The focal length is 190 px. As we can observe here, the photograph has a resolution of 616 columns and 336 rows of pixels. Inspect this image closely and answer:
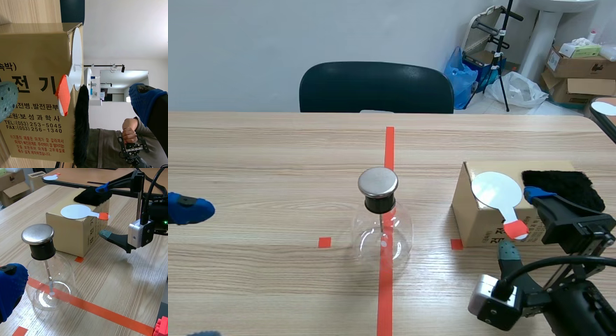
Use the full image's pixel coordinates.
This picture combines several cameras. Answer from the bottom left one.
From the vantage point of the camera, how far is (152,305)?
1.146 feet

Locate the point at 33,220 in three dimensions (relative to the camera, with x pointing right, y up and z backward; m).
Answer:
(-0.166, 0.102, -0.616)

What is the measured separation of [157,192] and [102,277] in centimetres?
50.9

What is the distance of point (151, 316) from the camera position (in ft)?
1.08

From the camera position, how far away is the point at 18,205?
0.71 meters

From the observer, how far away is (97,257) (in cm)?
46.5

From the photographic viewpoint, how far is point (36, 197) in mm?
759

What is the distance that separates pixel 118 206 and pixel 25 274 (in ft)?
2.01

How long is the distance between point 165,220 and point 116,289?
16.9cm

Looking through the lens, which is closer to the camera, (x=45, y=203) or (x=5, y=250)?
(x=5, y=250)

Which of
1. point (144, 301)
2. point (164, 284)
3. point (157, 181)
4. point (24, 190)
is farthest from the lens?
point (24, 190)

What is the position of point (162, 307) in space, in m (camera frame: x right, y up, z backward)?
(0.157, -0.112, -0.363)

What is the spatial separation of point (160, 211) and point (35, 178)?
71.78 inches

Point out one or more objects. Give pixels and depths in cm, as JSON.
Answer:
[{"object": "flask", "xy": [46, 277], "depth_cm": 31.0}]

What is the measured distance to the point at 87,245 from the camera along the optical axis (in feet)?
1.54

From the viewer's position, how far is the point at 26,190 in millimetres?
2228

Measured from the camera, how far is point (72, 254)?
1.567ft

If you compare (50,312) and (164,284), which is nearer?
(50,312)
